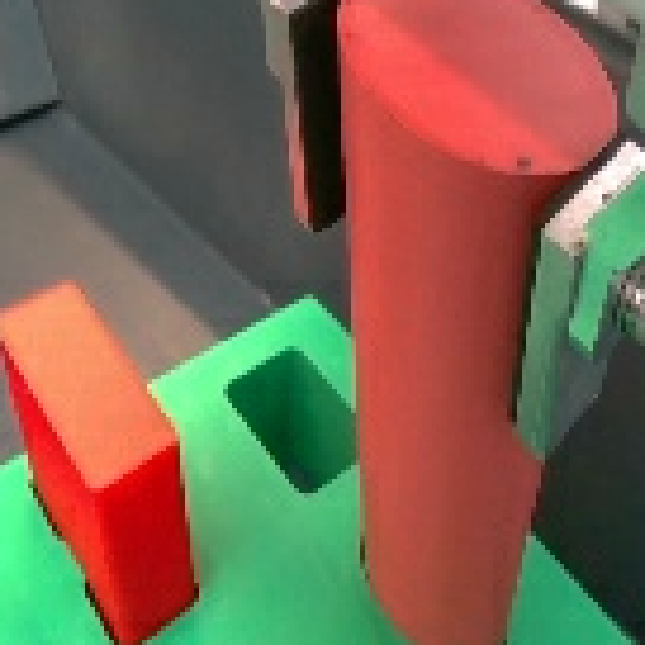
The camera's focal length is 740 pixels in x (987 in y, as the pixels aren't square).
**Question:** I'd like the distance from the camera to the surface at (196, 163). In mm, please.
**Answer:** 414 mm.

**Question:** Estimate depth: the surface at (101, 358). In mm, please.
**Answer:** 209 mm.

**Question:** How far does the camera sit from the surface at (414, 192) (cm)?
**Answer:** 12.0 cm.

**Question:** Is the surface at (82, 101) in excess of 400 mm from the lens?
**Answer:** Yes.

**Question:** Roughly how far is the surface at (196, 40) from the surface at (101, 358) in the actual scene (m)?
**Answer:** 0.220 m.

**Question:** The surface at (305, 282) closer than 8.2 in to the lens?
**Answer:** No.

